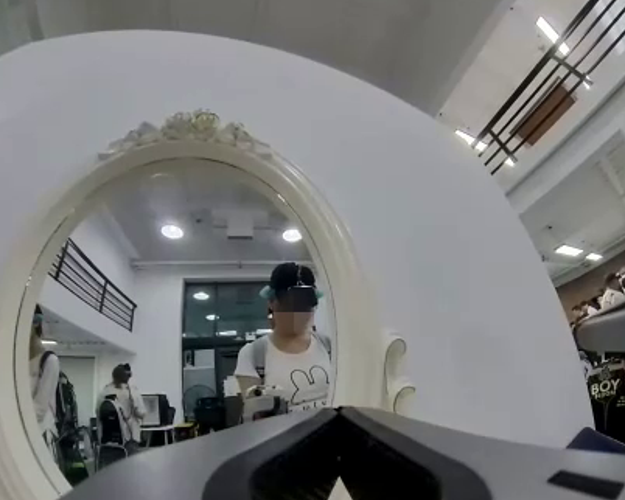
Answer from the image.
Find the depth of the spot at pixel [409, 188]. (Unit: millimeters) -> 552 millimeters
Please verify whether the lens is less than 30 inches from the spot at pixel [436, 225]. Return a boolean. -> true
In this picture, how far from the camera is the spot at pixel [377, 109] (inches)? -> 31.3 inches
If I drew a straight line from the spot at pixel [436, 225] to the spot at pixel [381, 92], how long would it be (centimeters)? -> 80.3 centimeters
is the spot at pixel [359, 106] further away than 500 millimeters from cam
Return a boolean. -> true
